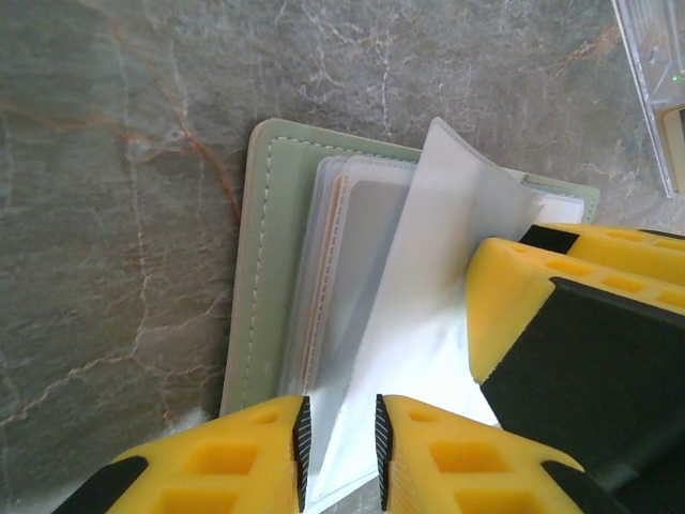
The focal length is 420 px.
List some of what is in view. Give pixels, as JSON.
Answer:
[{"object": "clear sleeve", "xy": [428, 268]}]

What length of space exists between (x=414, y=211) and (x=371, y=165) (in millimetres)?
19

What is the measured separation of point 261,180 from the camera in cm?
8.5

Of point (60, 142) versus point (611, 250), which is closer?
point (60, 142)

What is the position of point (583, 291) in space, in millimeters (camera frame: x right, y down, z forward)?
(51, 7, 87)

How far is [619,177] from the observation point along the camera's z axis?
19.6cm

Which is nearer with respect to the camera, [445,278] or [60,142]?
[60,142]

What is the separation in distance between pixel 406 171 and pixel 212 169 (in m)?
0.047

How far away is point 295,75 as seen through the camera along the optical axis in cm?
8.3

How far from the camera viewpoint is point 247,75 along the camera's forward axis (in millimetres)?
77

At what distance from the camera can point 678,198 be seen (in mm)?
263

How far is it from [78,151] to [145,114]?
0.012 meters

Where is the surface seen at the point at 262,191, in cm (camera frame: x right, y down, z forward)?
(-1.5, -1.4, 8.6)

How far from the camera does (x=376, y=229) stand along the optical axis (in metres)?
0.100

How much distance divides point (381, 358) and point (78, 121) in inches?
3.46

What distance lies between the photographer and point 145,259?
76 mm

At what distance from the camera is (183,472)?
0.203 feet

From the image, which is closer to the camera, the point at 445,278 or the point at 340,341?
the point at 340,341
